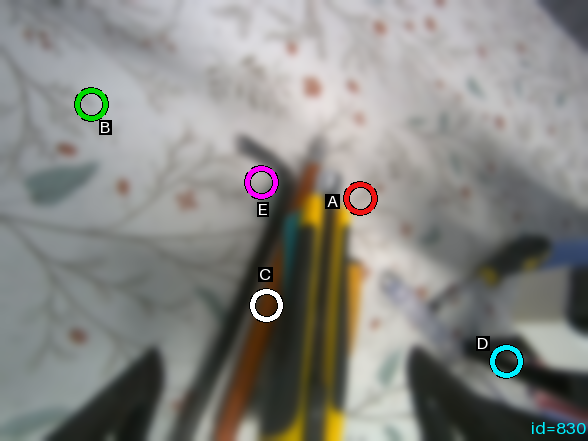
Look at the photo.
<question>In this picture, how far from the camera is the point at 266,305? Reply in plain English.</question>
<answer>6 in, roughly.</answer>
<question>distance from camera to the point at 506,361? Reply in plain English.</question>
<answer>Around 8 in.</answer>
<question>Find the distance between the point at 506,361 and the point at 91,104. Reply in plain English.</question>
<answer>Around 13 in, point to point.</answer>
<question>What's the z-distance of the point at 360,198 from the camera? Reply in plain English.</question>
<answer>That's 8 in.</answer>
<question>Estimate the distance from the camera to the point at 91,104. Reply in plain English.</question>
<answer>I'd estimate 5 in.</answer>
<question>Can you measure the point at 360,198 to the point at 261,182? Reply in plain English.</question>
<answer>The distance is about 3 in.</answer>
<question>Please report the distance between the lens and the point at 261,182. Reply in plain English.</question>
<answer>Approximately 6 in.</answer>
